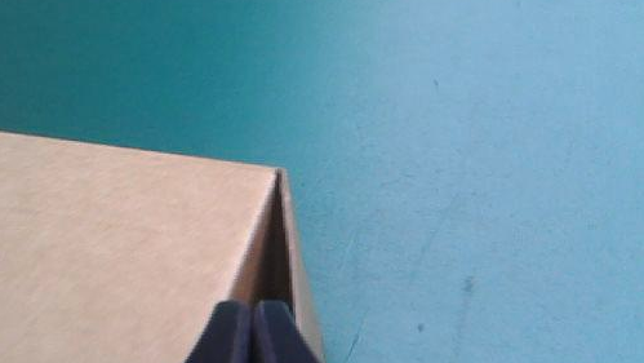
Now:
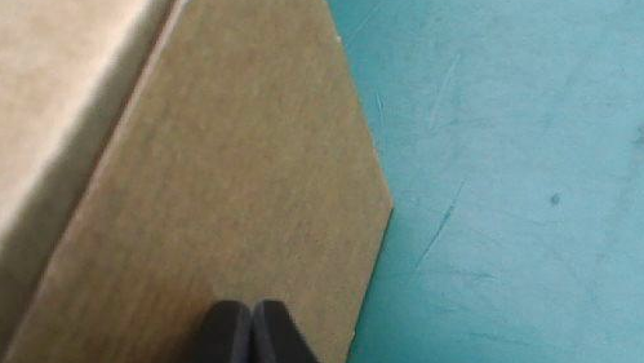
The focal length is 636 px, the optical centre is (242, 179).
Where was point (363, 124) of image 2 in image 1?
[303, 279]
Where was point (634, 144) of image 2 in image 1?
[464, 290]
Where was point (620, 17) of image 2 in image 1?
[449, 211]
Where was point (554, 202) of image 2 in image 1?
[420, 329]
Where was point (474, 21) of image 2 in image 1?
[363, 211]
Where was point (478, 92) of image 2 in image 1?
[368, 257]
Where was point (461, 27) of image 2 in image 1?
[355, 215]
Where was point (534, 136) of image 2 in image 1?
[405, 286]
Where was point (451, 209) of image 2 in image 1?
[357, 336]
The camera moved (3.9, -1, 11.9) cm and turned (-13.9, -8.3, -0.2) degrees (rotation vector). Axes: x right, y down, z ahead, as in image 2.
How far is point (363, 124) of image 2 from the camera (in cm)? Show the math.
Match in image 1: (303, 279)
Lens distortion: small
Corrected for the turn = (303, 279) rotated by (13.9, 8.3, 0.2) degrees = (397, 124)
Disparity in x = 397 − 363 = 34 px
Pixels from centre = 397 − 242 = 155 px
Depth = (focal length × move right − pixels from centre × move ahead) ÷ disparity = (636 × 3.9 − 155 × 11.9) ÷ 34 = (2480.4 − 1844.5) ÷ 34 = 635.9 ÷ 34 = 18.7 cm
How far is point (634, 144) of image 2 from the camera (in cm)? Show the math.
Match in image 1: (464, 290)
Lens distortion: small
Corrected for the turn = (464, 290) rotated by (13.9, 8.3, 0.2) degrees = (570, 137)
Disparity in x = 570 − 634 = -64 px
Pixels from centre = 570 − 242 = 328 px
Depth = (focal length × move right − pixels from centre × move ahead) ÷ disparity = (636 × 3.9 − 328 × 11.9) ÷ (-64) = (2480.4 − 3903.2) ÷ (-64) = -1422.8 ÷ (-64) = 22.2 cm
